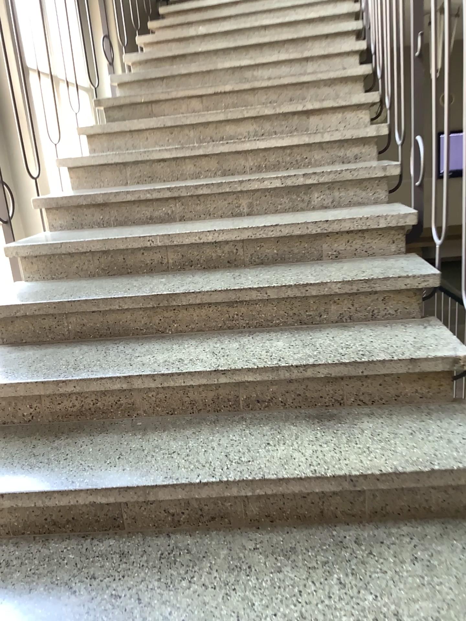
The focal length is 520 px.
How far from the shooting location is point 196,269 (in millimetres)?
2039

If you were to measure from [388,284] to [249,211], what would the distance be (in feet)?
2.60

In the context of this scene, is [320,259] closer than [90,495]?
No

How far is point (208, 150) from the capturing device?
2516 millimetres

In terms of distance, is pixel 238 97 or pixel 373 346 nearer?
pixel 373 346

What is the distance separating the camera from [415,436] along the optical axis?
1.33m

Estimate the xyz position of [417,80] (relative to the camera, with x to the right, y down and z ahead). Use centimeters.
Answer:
(66, -79, 184)

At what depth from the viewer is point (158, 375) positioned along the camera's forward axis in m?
1.55

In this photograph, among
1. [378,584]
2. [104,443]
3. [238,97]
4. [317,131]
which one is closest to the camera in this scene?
[378,584]

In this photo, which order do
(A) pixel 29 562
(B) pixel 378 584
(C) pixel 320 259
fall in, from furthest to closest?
(C) pixel 320 259, (A) pixel 29 562, (B) pixel 378 584

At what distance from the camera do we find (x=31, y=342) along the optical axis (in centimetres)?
185

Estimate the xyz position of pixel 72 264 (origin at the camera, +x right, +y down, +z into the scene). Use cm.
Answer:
(-65, -16, 212)

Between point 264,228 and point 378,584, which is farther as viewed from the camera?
point 264,228

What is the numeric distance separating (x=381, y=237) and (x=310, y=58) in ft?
5.77

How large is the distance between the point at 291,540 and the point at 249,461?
21cm

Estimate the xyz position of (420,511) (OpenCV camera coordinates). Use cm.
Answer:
(46, 52, 128)

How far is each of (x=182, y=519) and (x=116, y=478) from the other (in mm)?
196

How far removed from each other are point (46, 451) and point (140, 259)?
0.87 metres

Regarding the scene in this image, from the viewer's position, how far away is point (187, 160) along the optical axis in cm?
258

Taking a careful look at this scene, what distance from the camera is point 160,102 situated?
301 centimetres

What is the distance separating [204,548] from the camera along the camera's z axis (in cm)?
124

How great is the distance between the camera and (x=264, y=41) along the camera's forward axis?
3.44 m

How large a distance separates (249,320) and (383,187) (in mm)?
965
